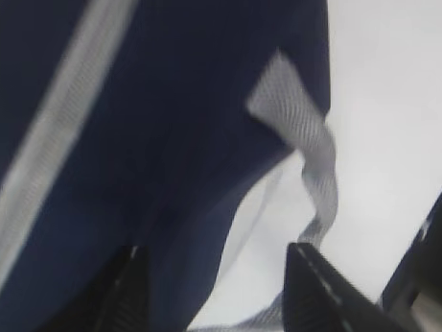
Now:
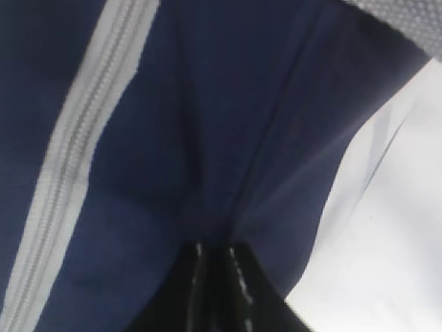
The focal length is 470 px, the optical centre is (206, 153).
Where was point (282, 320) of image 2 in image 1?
on the gripper
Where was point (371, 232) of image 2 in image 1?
[258, 283]
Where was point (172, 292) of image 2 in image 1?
on the gripper
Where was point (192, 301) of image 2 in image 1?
on the gripper
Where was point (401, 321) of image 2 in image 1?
out of view
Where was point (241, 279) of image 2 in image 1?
on the gripper
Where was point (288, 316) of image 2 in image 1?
on the gripper
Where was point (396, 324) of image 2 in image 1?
out of view
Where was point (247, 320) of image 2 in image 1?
on the gripper
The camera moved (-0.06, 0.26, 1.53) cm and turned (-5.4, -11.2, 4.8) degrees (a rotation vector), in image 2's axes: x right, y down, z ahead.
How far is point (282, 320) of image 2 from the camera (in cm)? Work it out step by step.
Same point in image 1: it moves with the camera, so can't triangulate
Estimated depth ≈ 8.2 cm
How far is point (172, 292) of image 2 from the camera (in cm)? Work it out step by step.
Same point in image 1: it moves with the camera, so can't triangulate
Estimated depth ≈ 9.1 cm
